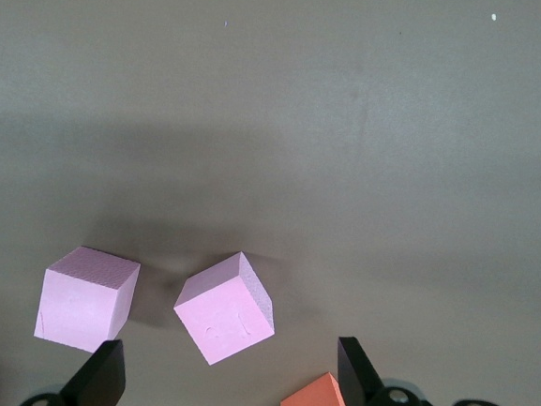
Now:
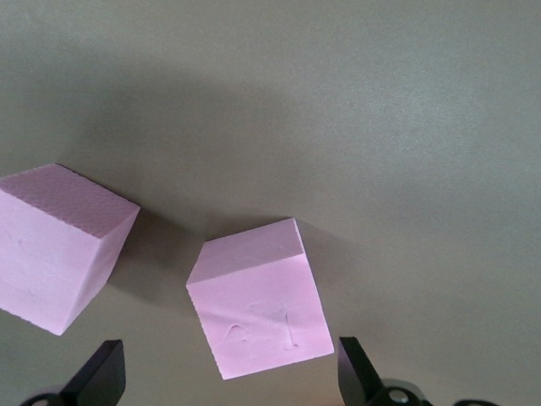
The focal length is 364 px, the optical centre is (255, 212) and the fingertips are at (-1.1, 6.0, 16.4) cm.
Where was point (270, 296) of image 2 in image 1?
[226, 305]
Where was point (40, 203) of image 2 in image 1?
[78, 274]
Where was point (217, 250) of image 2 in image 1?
[193, 282]
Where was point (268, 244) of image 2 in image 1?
[222, 272]
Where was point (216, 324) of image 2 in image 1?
[197, 329]
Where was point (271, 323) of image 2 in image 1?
[230, 322]
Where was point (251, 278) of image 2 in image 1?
[212, 296]
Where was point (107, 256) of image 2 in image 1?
[124, 300]
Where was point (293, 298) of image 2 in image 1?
[240, 304]
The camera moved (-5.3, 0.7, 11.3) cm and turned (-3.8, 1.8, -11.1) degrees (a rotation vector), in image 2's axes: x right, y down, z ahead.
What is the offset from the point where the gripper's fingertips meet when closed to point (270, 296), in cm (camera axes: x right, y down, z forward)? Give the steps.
Match in image 1: (226, 305)
Lens distortion: small
Without the rotation = (226, 305) rotated by (3.8, -1.8, 11.1) degrees = (200, 272)
Shift in x = 200 − 270 = -70 px
Pixels from centre = 200 − 255 = -55 px
Depth = (focal length × move right − pixels from centre × move ahead) / shift = (364 × (-5.3) − (-55) × 11.3) / (-70) = (-1929.2 − (-621.5)) / (-70) = -1307.7 / (-70) = 18.7 cm
Right of the camera = (x − centre x) × depth / focal length = (270 − 255) × 18.7 / 364 = 0.8 cm
Down from the camera = (y − centre y) × depth / focal length = (296 − 212) × 18.7 / 364 = 4.3 cm
From the fingertips = (right, down, depth) − fingertips = (0.8, 4.3, 18.7) − (-1.1, 6.0, 16.4) = (1.9, -1.7, 2.3) cm
Between the fingers? no
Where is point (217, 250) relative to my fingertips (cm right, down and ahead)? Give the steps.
Match in image 1: (193, 282)
Lens distortion: small
Without the rotation = (193, 282) rotated by (3.8, -1.8, 11.1) degrees = (172, 244)
Shift in x = 172 − 217 = -45 px
Pixels from centre = 172 − 255 = -83 px
Depth = (focal length × move right − pixels from centre × move ahead) / shift = (364 × (-5.3) − (-83) × 11.3) / (-45) = (-1929.2 − (-937.9)) / (-45) = -991.3 / (-45) = 22.0 cm
Right of the camera = (x − centre x) × depth / focal length = (217 − 255) × 22.0 / 364 = -2.3 cm
Down from the camera = (y − centre y) × depth / focal length = (250 − 212) × 22.0 / 364 = 2.3 cm
From the fingertips = (right, down, depth) − fingertips = (-2.3, 2.3, 22.0) − (-1.1, 6.0, 16.4) = (-1.2, -3.7, 5.6) cm
Between the fingers? no
